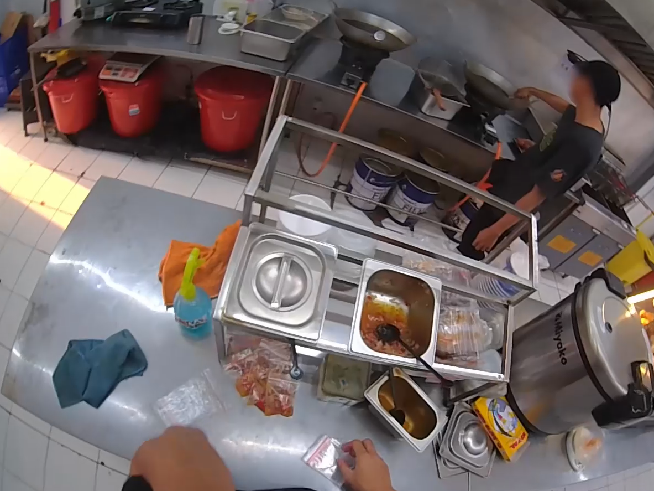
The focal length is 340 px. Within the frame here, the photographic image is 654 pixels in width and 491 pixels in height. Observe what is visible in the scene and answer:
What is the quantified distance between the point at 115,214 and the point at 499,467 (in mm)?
1259

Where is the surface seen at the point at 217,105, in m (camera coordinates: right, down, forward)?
(-0.683, -0.837, 1.846)

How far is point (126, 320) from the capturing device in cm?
68.5

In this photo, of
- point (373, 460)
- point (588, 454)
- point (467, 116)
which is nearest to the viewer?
point (373, 460)

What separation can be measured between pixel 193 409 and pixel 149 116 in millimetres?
2056

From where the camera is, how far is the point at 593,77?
919 millimetres

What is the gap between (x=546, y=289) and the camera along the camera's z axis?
258.4 centimetres

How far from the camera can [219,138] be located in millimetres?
1998

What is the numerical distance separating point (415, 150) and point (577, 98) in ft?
4.53

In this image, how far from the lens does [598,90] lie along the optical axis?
91.7 cm

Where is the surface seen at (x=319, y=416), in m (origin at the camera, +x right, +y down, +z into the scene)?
(-0.028, 0.369, 0.673)

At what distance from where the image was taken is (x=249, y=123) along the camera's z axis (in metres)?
1.94

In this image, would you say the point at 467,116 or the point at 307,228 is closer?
the point at 307,228

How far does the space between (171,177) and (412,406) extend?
1919 millimetres

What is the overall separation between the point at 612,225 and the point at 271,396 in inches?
103.56

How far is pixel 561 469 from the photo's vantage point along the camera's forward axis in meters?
0.76

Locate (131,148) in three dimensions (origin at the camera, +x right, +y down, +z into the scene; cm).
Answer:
(-138.6, -68.9, 201.3)

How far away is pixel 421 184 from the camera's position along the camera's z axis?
211.9 centimetres

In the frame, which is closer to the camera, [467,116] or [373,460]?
[373,460]

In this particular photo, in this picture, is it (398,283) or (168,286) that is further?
(168,286)

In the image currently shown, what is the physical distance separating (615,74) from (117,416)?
1857mm

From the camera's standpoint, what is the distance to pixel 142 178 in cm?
188.1

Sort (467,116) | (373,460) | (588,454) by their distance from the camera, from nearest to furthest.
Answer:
(373,460)
(588,454)
(467,116)
